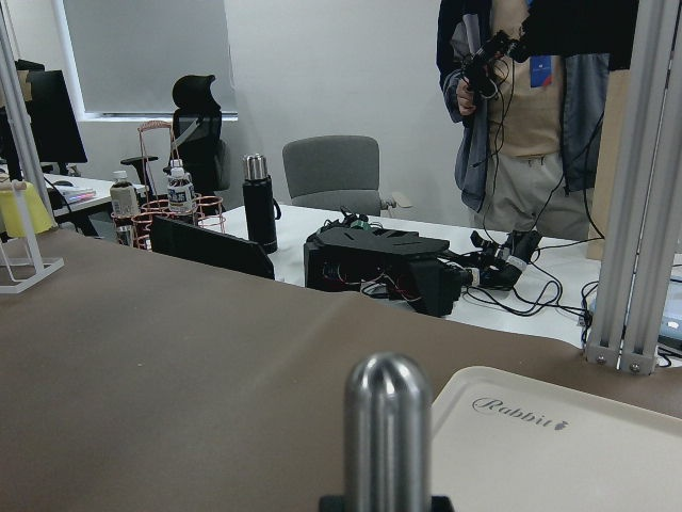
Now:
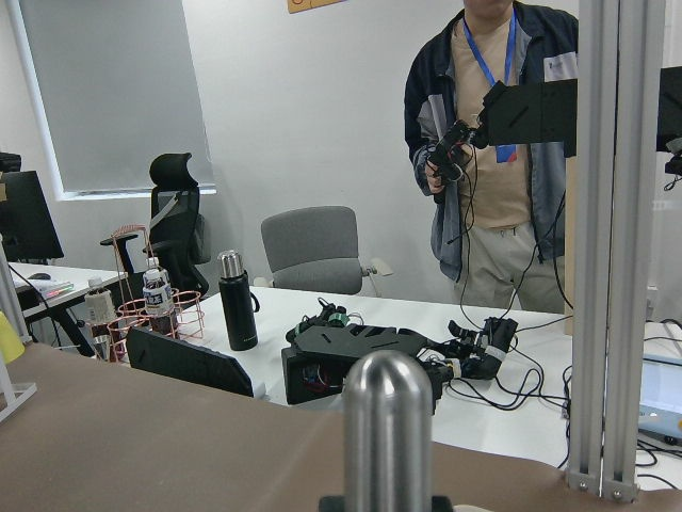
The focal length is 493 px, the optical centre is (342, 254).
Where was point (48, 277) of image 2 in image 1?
[71, 185]
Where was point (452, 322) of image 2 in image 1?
[475, 233]
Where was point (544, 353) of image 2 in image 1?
[563, 272]
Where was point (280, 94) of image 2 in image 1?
[310, 17]
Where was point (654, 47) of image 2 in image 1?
out of view
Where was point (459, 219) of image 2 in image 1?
[487, 145]
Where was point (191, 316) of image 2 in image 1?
[212, 220]
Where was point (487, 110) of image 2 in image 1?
[531, 18]
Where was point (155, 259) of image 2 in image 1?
[179, 161]
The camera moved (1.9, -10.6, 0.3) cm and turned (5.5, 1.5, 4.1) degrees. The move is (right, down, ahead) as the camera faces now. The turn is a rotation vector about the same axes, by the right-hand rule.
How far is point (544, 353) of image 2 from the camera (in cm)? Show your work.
Match in image 1: (563, 272)
Lens distortion: small
Without the rotation = (563, 272) rotated by (-5.5, -1.5, -4.1) degrees = (551, 304)
Disparity in y = 304 - 353 = -49 px
Pixels from centre = 304 - 254 = 50 px
Depth = (focal length * move down - pixels from centre * move ahead) / disparity = (493 * (-10.6) - 50 * 0.3) / (-49) = (-5225.8 - 15) / (-49) = -5240.8 / (-49) = 107.0 cm
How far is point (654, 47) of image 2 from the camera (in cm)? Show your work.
Match in image 1: out of view, so can't triangulate
Depth by eye ≈ 40.7 cm
